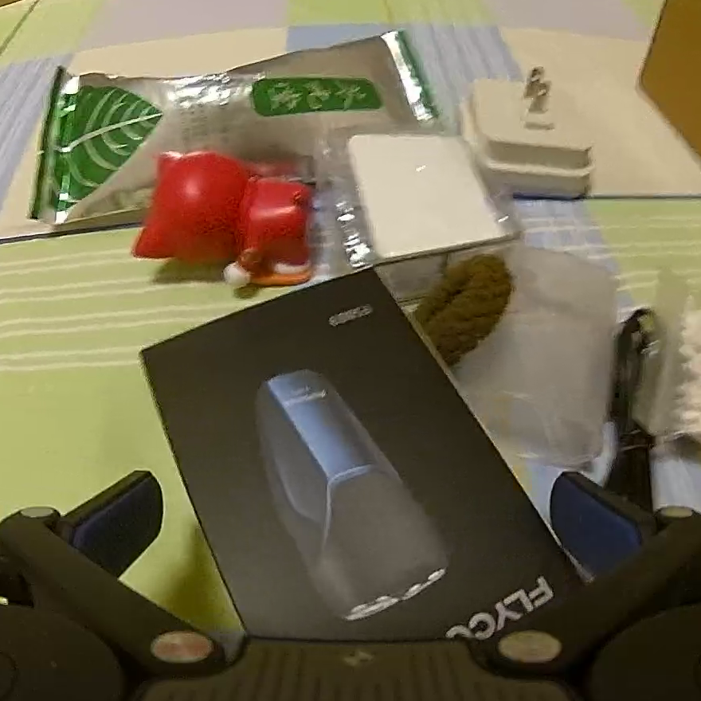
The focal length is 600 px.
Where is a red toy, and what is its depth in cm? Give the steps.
Pixel: (215, 210)
Opposite edges: (150, 206), (306, 233)
Size in the image = √((306 - 150)² + (233 - 206)²) = 158 px
Real size ≈ 6.1 cm
Depth = focal length × real size / size in the image = 600 × 6.1 / 158 = 23.2 cm
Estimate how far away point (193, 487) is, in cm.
14.2
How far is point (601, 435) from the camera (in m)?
0.19
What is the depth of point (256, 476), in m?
0.14
